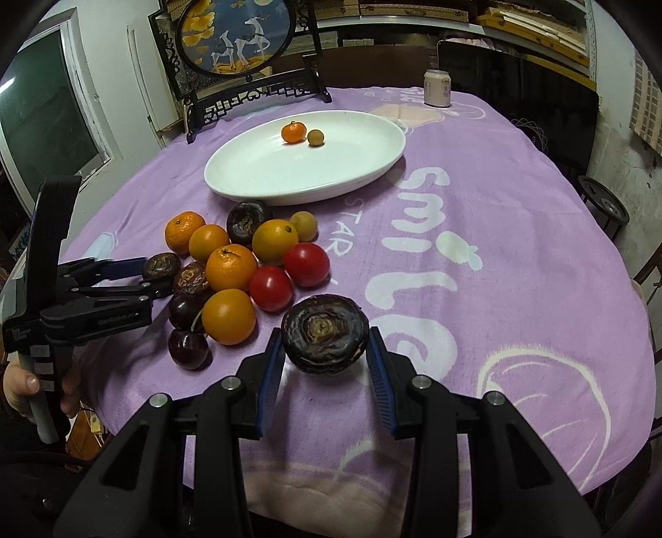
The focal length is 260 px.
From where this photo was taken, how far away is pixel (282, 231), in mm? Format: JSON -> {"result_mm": 184}
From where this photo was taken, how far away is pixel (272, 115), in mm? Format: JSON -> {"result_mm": 529}
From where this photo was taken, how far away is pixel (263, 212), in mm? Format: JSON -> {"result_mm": 210}
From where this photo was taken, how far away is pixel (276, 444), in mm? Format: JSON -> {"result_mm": 110}
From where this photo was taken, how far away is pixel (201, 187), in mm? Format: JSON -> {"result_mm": 318}
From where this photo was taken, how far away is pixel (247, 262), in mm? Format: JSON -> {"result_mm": 175}
